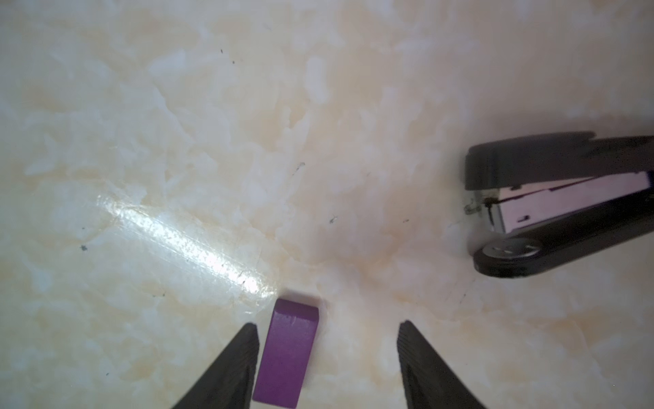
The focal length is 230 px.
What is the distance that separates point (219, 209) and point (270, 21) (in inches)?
4.30

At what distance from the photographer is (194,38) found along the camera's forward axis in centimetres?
13.4

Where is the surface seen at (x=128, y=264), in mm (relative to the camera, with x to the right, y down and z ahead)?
(-125, 35, 146)

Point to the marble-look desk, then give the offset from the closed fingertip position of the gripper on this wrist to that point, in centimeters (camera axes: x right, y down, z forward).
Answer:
(212, 141), offset (-6.9, -8.7, 4.6)

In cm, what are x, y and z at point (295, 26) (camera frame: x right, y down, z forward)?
(-1.7, -9.9, 13.6)

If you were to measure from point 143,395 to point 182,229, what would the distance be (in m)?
0.112

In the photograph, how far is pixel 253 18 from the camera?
0.135 metres

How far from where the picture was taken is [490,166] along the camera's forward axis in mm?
128

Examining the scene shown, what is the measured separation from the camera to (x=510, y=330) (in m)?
0.164

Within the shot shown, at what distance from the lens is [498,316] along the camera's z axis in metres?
0.162

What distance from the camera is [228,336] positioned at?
15.4 cm

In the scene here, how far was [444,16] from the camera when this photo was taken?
14.0 cm

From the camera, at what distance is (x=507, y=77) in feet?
0.478

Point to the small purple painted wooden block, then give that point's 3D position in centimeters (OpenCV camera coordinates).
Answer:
(288,354), at (-2.2, 8.7, 14.3)

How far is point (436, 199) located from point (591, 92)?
12.0cm

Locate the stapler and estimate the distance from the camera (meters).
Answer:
[552,206], 0.131 meters

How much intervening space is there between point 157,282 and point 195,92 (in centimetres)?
11.4

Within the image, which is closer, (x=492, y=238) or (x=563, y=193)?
(x=563, y=193)
